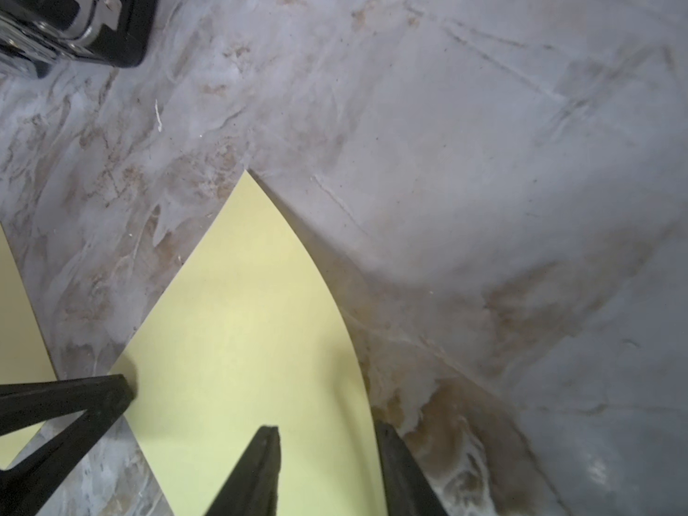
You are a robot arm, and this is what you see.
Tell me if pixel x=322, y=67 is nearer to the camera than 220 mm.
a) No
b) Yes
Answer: b) Yes
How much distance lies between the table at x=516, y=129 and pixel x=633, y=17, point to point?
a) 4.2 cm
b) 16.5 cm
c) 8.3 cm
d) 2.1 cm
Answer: a) 4.2 cm
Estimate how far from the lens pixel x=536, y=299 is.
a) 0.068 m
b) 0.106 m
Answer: b) 0.106 m
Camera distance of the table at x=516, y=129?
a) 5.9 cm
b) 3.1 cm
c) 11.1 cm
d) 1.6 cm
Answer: c) 11.1 cm
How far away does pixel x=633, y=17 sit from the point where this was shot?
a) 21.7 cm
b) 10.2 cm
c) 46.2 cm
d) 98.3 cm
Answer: b) 10.2 cm
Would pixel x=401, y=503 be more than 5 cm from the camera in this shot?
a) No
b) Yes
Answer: b) Yes
